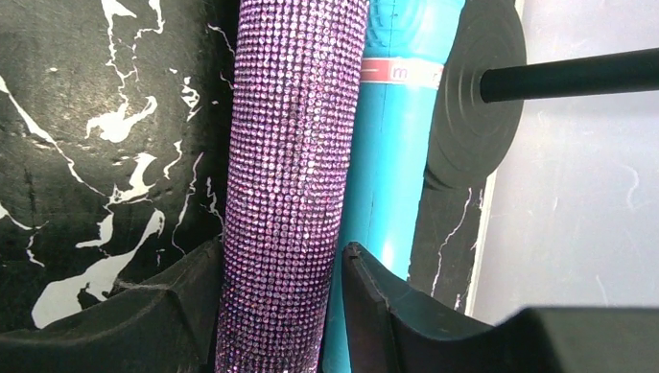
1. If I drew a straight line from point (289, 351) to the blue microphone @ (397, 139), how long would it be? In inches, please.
~3.4 inches
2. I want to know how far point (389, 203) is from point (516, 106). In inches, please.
~5.2 inches
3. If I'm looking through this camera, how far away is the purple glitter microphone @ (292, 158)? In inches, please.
~4.9 inches
